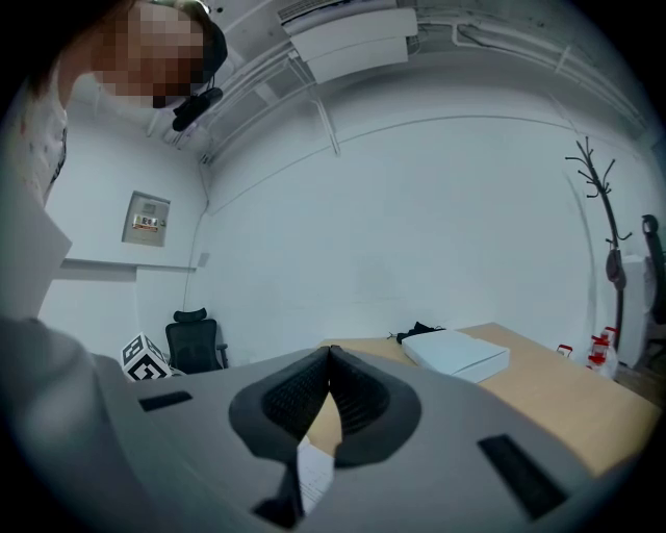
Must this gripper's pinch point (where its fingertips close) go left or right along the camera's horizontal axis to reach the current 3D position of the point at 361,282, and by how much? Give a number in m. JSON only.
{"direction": "right", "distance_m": 0.172}

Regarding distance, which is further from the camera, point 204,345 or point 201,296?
point 201,296

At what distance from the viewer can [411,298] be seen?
774 mm

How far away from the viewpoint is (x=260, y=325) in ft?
3.721

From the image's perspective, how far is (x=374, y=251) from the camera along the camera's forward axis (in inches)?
33.86

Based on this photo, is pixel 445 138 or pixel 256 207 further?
pixel 256 207

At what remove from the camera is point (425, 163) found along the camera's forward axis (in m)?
0.766

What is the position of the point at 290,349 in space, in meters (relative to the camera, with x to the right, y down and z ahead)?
(-0.296, 0.584, 1.023)

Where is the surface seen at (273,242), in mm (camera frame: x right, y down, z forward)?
(-444, -189, 1124)

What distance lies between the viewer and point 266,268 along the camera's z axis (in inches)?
44.58

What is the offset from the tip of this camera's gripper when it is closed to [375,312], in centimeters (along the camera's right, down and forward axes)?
(24.5, 20.1, 73.3)

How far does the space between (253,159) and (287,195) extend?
729 mm

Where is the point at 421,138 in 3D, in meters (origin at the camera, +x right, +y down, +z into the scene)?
(0.583, -0.837, 0.770)

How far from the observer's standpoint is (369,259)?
0.865m

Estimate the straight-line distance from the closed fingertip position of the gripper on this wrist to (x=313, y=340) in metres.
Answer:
0.964

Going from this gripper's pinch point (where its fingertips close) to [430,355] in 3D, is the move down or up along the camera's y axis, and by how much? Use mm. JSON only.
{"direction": "down", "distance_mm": 222}

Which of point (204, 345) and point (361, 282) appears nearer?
point (361, 282)

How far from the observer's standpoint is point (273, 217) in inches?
44.97

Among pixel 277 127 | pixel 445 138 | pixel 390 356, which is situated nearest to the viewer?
pixel 390 356

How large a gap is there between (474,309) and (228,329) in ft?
6.231

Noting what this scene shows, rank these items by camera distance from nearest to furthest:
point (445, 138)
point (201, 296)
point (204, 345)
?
point (445, 138)
point (204, 345)
point (201, 296)

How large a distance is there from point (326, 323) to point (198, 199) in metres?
2.022

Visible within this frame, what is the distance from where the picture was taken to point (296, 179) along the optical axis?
1.088 m

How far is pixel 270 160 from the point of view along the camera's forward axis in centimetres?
121.1

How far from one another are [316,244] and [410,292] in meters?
0.623

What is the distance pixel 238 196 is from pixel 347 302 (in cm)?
142.6

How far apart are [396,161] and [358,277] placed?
2.496ft
